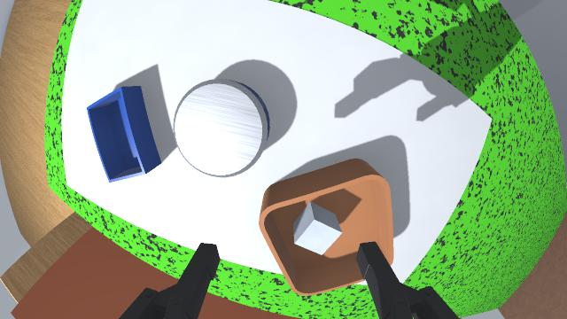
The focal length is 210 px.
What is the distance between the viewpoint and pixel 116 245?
44.5 centimetres

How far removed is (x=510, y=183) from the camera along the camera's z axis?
22.3 centimetres

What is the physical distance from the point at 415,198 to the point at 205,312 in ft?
1.824

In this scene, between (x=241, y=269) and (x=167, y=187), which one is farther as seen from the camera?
(x=241, y=269)

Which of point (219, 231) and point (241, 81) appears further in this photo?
point (219, 231)

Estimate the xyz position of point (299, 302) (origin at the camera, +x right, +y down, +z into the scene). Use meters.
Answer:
(0.025, 0.234, 0.285)

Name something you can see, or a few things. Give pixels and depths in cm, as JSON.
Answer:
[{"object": "block", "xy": [316, 229], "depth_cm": 18.9}, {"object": "can", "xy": [221, 128], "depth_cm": 16.2}, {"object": "tray", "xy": [352, 212], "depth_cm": 22.3}]

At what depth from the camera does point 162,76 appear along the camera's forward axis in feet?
0.589

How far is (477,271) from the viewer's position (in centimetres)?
29.7

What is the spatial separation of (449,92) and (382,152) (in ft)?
0.381

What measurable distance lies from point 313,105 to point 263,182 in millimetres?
91

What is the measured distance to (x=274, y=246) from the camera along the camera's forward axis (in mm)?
189

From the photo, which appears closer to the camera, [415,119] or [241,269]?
[415,119]

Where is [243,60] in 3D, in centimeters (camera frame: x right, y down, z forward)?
(-3.7, -9.2, 17.7)

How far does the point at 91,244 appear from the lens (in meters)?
0.388

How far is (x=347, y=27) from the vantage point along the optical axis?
0.165 metres

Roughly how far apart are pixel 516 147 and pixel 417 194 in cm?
25.0

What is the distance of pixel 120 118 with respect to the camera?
0.619 feet
